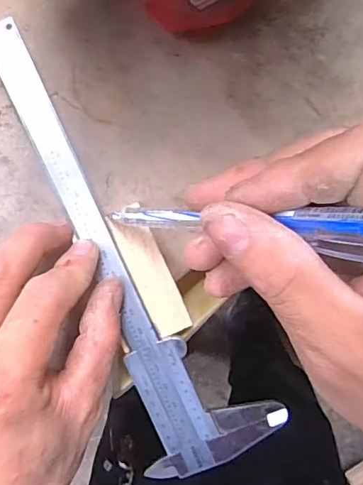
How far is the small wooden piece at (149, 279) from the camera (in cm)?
22.0
